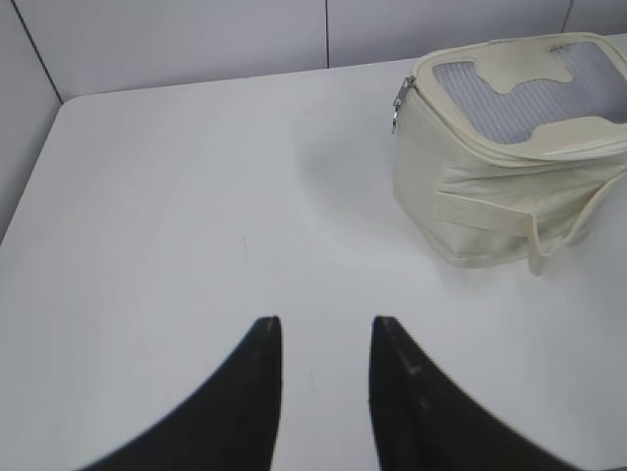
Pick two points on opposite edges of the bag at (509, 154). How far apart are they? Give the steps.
Actual size ≈ 19.7 cm
Opposite edges: (509, 39), (509, 261)
Size in the image = 261 - 39 = 222 px
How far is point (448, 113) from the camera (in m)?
0.375
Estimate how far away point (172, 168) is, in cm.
56.2
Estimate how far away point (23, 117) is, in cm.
59.4
